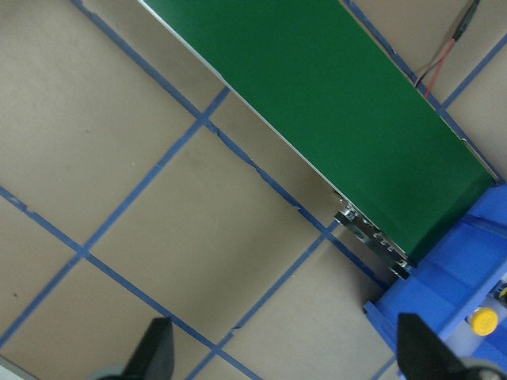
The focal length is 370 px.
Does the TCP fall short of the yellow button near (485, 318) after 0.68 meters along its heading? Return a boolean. false
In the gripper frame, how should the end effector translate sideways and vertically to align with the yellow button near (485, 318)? right 28.1 centimeters, down 14.0 centimeters
